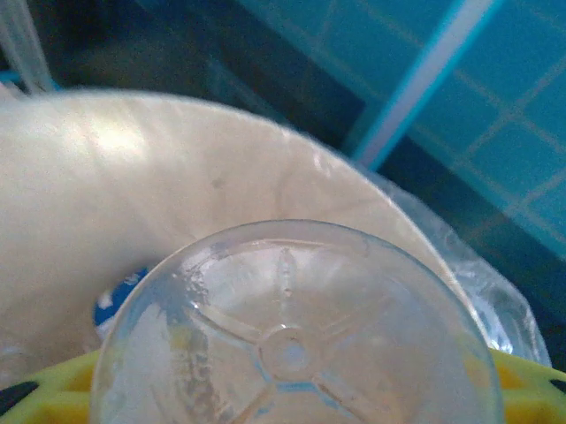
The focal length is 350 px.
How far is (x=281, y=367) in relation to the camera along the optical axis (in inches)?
2.69

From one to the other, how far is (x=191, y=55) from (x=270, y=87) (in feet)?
0.289

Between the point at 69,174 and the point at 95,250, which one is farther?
the point at 95,250

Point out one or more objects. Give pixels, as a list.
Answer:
- clear bottle (292, 344)

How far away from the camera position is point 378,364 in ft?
0.225

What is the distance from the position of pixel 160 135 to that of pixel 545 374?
0.169 m

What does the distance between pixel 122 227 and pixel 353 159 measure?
0.157 m

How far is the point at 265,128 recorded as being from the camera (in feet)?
0.547

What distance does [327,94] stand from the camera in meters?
0.221

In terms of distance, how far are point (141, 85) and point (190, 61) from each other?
4.24 inches

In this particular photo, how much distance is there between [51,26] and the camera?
1.430ft

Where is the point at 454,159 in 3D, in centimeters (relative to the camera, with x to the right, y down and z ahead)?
(9.4, -3.1, 19.0)

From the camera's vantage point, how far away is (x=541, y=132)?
0.157 metres

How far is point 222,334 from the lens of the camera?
0.074m

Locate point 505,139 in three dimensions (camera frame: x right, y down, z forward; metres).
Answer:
(0.108, -0.037, 0.168)

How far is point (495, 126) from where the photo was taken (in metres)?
0.167

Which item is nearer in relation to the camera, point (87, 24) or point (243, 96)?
point (243, 96)

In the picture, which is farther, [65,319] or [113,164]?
[65,319]
